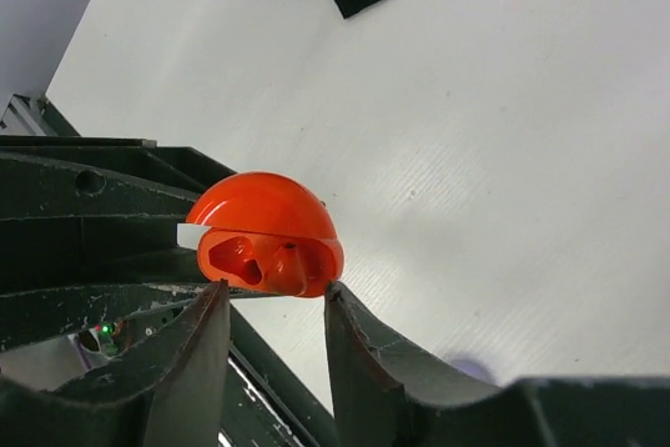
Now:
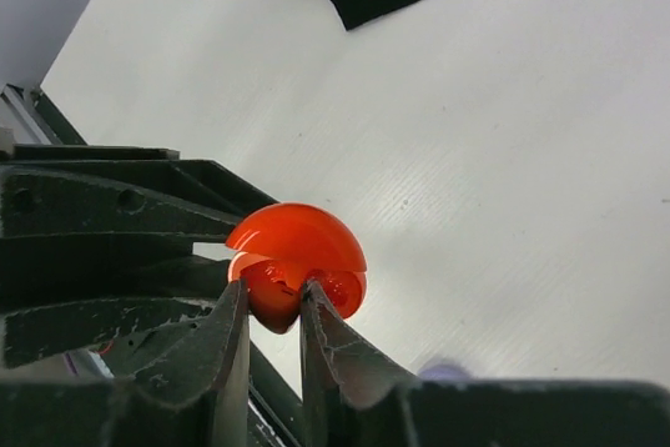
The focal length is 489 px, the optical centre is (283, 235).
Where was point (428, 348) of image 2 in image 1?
[443, 343]
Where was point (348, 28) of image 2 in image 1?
[346, 16]
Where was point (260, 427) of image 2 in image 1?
[276, 427]
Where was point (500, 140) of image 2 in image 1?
[509, 123]
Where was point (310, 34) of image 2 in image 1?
[307, 24]
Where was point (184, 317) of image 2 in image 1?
moved
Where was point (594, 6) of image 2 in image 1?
out of view
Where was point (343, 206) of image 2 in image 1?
[349, 200]
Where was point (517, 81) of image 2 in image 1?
[523, 60]
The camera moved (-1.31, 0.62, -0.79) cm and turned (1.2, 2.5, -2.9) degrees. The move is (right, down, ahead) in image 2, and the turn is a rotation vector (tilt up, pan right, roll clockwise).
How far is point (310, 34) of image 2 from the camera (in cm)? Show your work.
Match in image 1: (307, 24)
Lens distortion: small
With the camera's turn undone = (307, 24) rotated by (-1.2, -2.5, 2.9) degrees = (296, 37)
Disparity in x = 296 − 310 = -14 px
Pixels from centre = 296 − 283 = 13 px
Depth = (focal length × move right − pixels from centre × move ahead) ÷ disparity = (489 × (-1.31) − 13 × (-0.79)) ÷ (-14) = (-640.59 − (-10.27)) ÷ (-14) = -630.32 ÷ (-14) = 45.0 cm
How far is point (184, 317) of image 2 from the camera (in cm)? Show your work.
Match in image 1: it moved, so can't triangulate
Depth ≈ 18.0 cm
